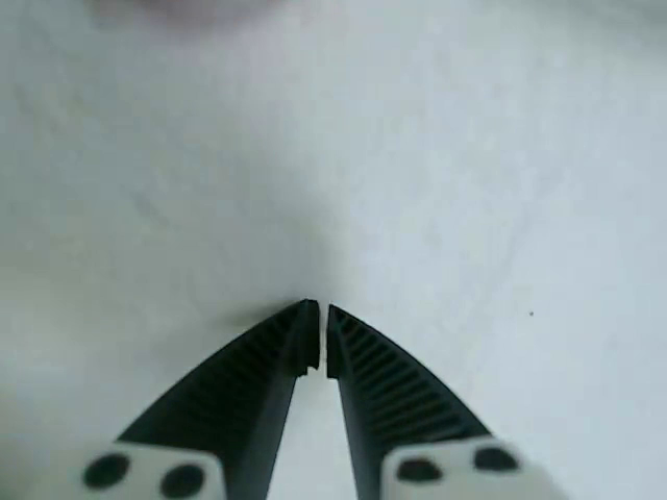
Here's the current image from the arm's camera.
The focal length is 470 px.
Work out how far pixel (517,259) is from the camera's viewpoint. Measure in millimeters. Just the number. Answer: 131
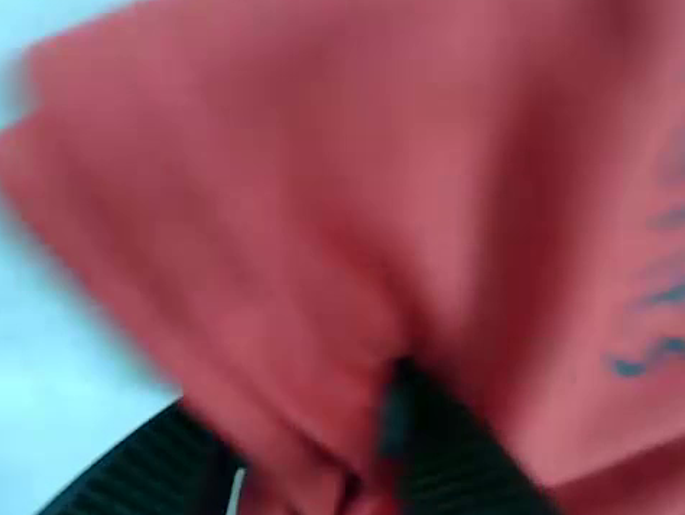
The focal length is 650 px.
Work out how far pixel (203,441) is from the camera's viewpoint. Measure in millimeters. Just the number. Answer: 103
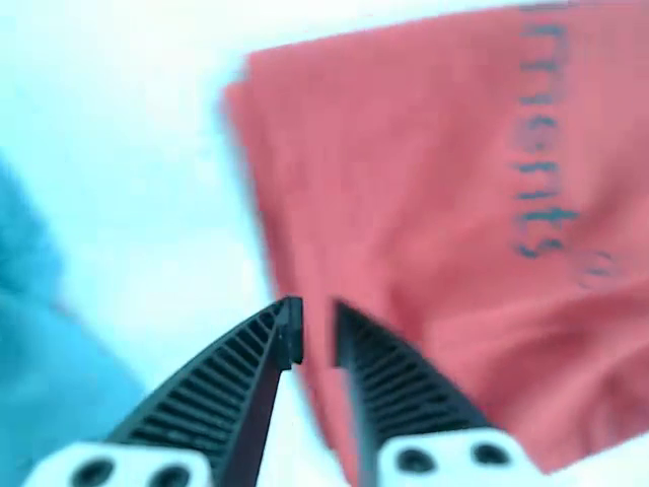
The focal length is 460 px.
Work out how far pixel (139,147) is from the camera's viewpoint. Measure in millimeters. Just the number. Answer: 154
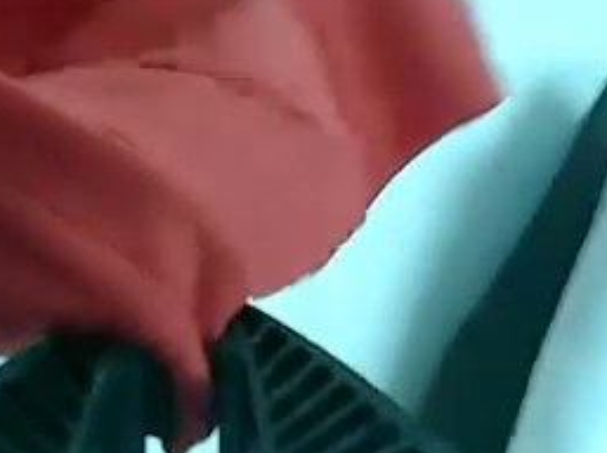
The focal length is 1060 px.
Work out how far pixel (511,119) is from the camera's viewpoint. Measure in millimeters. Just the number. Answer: 336
